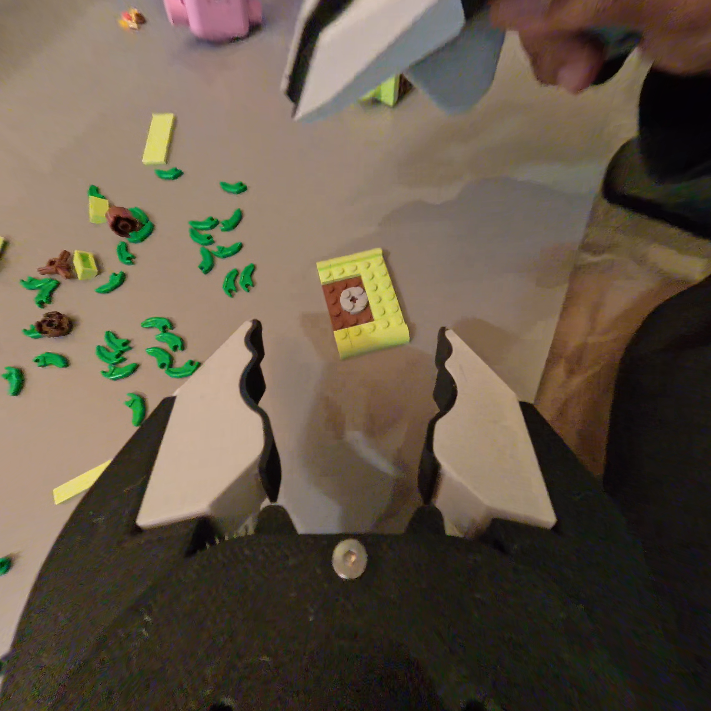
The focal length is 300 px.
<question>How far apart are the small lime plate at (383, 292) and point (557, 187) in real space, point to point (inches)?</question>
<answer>Looks like 5.6 inches.</answer>
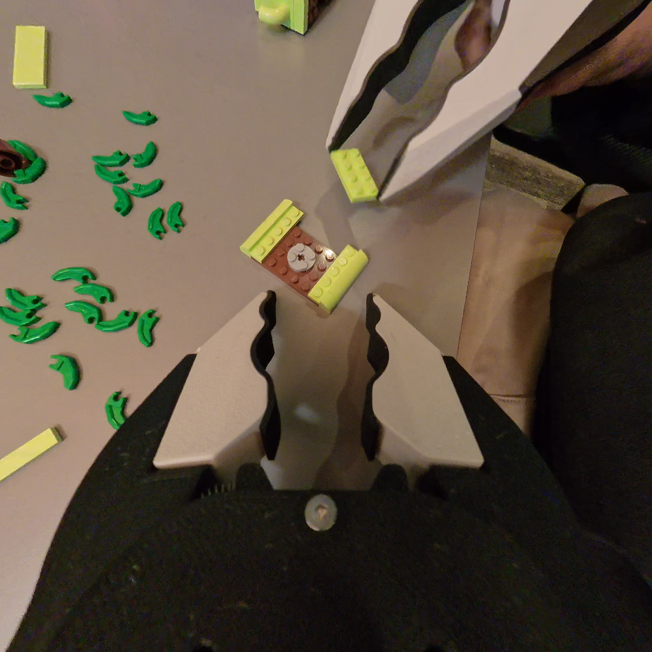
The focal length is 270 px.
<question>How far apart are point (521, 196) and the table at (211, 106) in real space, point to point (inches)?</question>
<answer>Looks like 8.9 inches.</answer>
